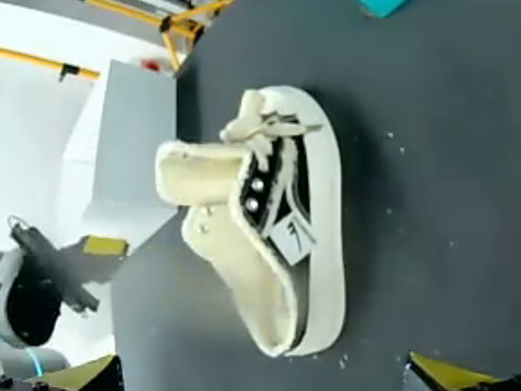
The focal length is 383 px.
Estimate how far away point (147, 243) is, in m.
0.670
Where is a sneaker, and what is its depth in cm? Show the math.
Pixel: (267, 225)
Edge pixels: (223, 128), (343, 317)
Span in pixels = sqrt((343 - 223)^2 + (317 - 128)^2) = 224 px
True span: about 18.8 cm
Distance from the camera = focal length * true span / span in pixels = 383 * 18.8 / 224 = 32.1 cm
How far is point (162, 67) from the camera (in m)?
2.306
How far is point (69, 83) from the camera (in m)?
1.815
